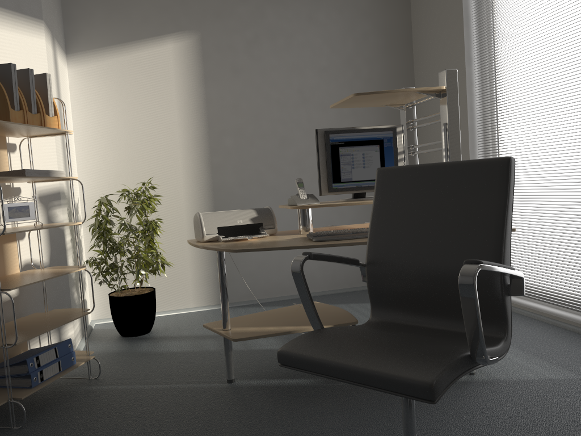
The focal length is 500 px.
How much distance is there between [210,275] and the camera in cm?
429

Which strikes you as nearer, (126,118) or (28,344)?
(28,344)

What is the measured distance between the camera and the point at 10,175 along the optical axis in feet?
8.02

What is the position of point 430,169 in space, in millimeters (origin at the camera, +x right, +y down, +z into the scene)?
(482, -167, 1727)

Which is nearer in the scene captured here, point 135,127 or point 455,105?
point 455,105

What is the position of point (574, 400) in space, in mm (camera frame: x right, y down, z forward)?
(1220, 784, 2163)

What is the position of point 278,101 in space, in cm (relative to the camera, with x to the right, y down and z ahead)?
(-10, -101, 438)

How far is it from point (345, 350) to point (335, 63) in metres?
3.58

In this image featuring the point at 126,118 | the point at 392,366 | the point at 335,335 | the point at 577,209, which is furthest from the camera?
the point at 126,118

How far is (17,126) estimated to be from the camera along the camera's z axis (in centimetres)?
240

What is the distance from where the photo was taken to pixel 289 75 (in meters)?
4.39

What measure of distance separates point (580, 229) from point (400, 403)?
1.83 metres

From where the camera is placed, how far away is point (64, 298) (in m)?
3.21

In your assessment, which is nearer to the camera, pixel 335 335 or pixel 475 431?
pixel 335 335

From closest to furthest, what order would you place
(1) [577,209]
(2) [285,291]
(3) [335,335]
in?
(3) [335,335] → (1) [577,209] → (2) [285,291]

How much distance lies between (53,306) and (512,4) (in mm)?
3647

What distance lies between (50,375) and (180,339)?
107cm

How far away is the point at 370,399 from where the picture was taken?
2.31 metres

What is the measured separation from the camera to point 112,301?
140 inches

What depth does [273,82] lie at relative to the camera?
4355 mm

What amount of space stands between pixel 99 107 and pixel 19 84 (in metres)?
1.51

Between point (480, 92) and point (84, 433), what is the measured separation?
3547 mm

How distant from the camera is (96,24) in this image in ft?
13.0
